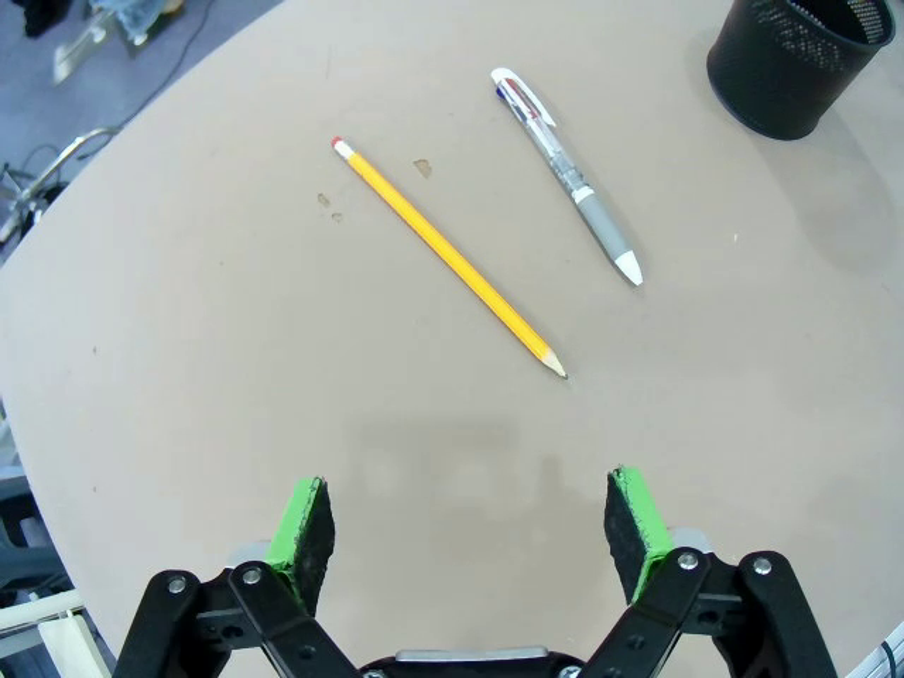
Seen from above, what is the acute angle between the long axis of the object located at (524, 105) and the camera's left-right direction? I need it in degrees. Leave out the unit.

63

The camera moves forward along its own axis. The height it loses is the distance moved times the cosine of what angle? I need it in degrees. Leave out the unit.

11

